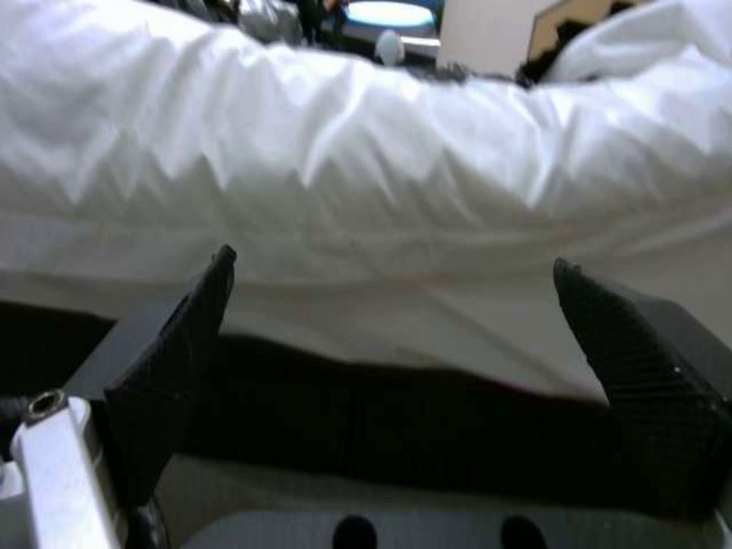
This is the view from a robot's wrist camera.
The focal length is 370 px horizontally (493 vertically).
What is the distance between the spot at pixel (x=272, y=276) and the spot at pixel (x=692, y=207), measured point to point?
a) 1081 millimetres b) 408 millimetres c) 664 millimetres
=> b) 408 millimetres
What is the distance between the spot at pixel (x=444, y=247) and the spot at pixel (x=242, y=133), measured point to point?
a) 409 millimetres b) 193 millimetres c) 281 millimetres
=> b) 193 millimetres
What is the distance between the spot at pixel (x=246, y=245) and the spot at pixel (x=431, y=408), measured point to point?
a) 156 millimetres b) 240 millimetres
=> b) 240 millimetres
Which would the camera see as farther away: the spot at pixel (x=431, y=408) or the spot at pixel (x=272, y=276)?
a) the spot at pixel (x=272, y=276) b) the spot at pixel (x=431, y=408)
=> b) the spot at pixel (x=431, y=408)
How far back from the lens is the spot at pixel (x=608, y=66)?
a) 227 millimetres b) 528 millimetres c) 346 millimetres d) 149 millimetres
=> b) 528 millimetres
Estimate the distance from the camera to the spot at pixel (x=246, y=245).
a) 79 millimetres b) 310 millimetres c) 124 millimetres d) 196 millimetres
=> b) 310 millimetres
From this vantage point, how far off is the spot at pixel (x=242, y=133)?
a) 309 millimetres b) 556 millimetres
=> a) 309 millimetres
